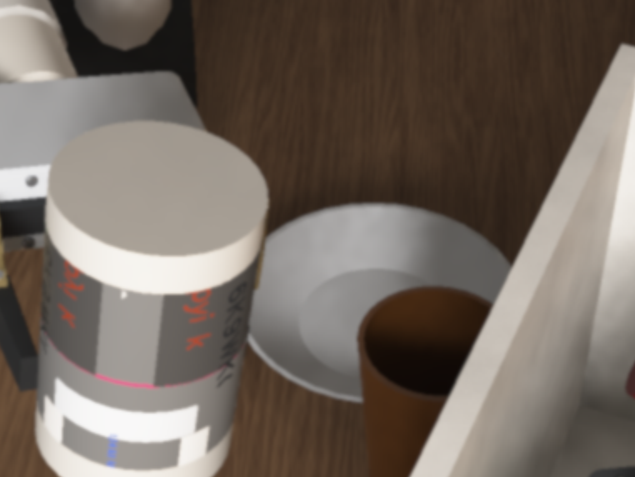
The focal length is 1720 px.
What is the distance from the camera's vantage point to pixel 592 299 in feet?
2.665

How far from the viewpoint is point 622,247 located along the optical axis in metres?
0.809

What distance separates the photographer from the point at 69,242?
1.766ft

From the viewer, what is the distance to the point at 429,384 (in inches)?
32.42

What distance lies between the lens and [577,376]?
842mm

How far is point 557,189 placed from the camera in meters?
0.678

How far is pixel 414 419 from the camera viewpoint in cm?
75.1
